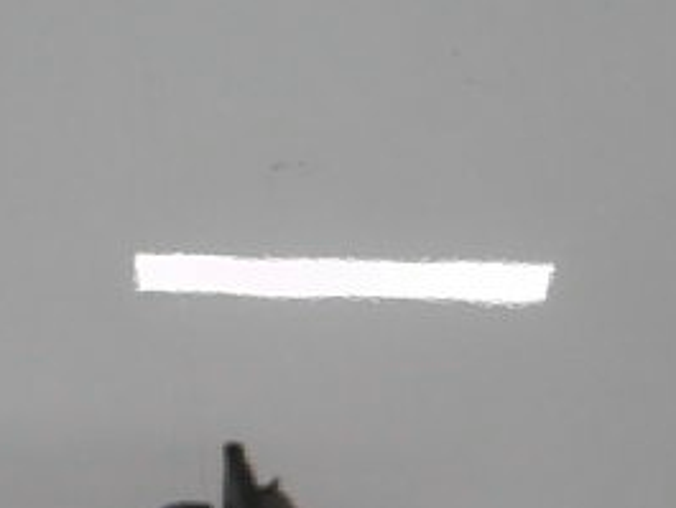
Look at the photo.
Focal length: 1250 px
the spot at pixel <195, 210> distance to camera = 32.9 cm
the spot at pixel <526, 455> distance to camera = 33.1 cm
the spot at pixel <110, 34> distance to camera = 33.1 cm
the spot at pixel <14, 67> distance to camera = 32.9 cm
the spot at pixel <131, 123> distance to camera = 33.0 cm
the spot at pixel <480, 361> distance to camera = 33.2 cm
